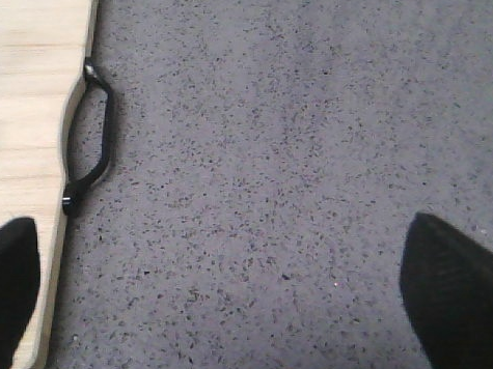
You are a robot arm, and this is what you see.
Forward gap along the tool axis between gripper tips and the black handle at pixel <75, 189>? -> The black handle at pixel <75, 189> is 15.1 cm ahead.
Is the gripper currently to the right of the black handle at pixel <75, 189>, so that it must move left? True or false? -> true
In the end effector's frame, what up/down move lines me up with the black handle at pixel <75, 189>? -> In the gripper frame, the vertical correction needed to align with the black handle at pixel <75, 189> is 6.7 cm down.
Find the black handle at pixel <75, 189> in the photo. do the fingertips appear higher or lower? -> In the photo, the fingertips appear lower than the black handle at pixel <75, 189>.
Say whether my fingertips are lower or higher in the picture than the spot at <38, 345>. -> The fingertips are higher in the picture.
